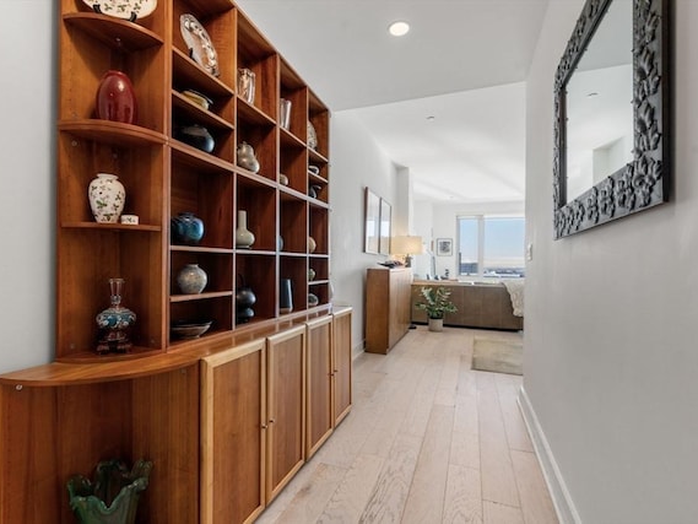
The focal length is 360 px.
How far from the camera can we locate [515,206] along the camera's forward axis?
9.22 metres

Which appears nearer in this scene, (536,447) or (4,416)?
(4,416)

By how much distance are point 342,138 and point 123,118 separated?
274 centimetres

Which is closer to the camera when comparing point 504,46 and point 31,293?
point 31,293

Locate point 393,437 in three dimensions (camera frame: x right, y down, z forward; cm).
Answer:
(28, 111, 228)

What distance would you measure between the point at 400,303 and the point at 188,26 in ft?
13.3

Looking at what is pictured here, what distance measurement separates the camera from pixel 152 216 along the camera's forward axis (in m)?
1.29

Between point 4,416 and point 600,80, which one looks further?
point 600,80

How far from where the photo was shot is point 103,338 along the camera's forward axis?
121cm

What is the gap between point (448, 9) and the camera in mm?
1906

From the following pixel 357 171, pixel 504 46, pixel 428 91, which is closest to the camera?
pixel 504 46

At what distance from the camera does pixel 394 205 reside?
6.22m

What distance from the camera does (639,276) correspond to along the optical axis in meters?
0.94

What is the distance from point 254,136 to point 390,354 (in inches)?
120

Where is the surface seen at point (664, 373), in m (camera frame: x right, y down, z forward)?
(0.70, 0.25, 0.82)

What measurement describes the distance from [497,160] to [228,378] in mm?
5595

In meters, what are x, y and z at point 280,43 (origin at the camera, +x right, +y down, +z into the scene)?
(-0.43, -1.36, 2.21)

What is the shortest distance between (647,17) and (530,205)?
190 centimetres

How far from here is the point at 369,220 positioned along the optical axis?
4.62 metres

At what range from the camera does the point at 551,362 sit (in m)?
1.91

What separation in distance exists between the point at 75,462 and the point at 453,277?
925 cm

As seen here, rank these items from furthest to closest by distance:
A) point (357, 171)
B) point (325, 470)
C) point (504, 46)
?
point (357, 171), point (504, 46), point (325, 470)

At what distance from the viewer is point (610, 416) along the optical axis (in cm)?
112
